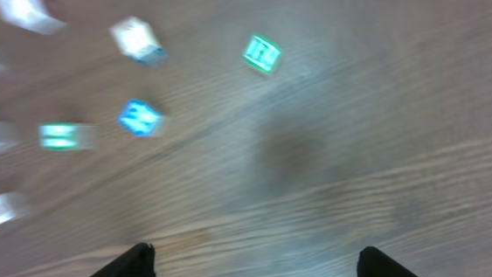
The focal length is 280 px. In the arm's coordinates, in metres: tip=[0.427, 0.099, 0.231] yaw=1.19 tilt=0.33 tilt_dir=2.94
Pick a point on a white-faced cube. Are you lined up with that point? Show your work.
White-faced cube: at (37, 20)
Where the gripper would land: (278, 164)
Error right in the image ≈ -0.254 m
Error up in the image ≈ 0.153 m
Image right, in the arm's axes = (cos(yaw), sin(yaw)) = (cos(1.19), sin(1.19)) = (0.372, 0.928)
Image up, in the arm's axes = (-sin(yaw), cos(yaw)) = (-0.928, 0.372)
Move = error right × image right + error up × image up = -0.254 × (0.372, 0.928) + 0.153 × (-0.928, 0.372) = (-0.236, -0.179) m
Target = tip + move = (0.427, 0.099) + (-0.236, -0.179) = (0.191, -0.080) m
Distance to move = √((-0.236)² + (-0.179)²) = 0.296 m
Lined up (within 0.02 m)? 0.296 ≥ 0.02, so no
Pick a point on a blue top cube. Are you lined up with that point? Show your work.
Blue top cube: at (140, 119)
Where the gripper would land: (278, 164)
Error right in the image ≈ -0.146 m
Error up in the image ≈ 0.050 m
Image right, in the arm's axes = (cos(yaw), sin(yaw)) = (cos(1.19), sin(1.19)) = (0.372, 0.928)
Image up, in the arm's axes = (-sin(yaw), cos(yaw)) = (-0.928, 0.372)
Move = error right × image right + error up × image up = -0.146 × (0.372, 0.928) + 0.050 × (-0.928, 0.372) = (-0.101, -0.117) m
Target = tip + move = (0.427, 0.099) + (-0.101, -0.117) = (0.326, -0.018) m
Distance to move = √((-0.101)² + (-0.117)²) = 0.155 m
Lined up (within 0.02 m)? 0.155 ≥ 0.02, so no
